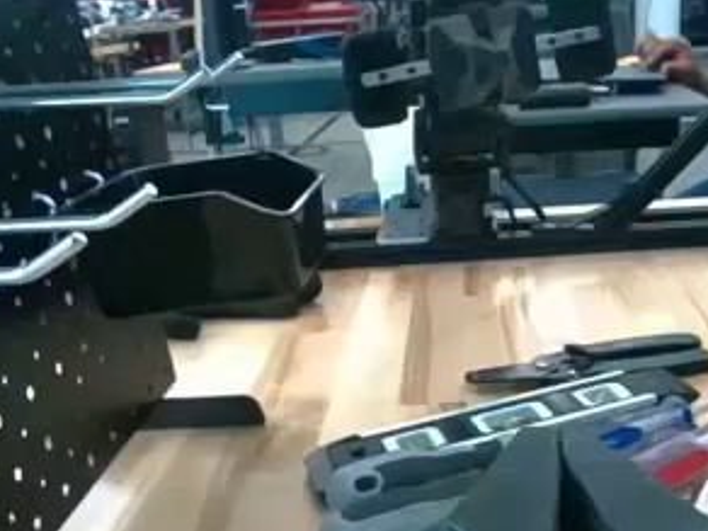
3D dist pixel x=512, y=200 to pixel x=675, y=202 ... 171 mm.
3D dist pixel x=600, y=122 to pixel x=306, y=347 ... 766 mm.
3D dist pixel x=500, y=355 to pixel x=287, y=335 ... 172 mm.
pixel x=600, y=122 depth from viewpoint ... 1174 mm.
distance camera to pixel x=287, y=335 ... 620 mm.
depth at pixel x=306, y=347 ... 590 mm.
measured depth of pixel x=524, y=277 ... 677 mm.
depth of pixel x=675, y=202 ... 782 mm.
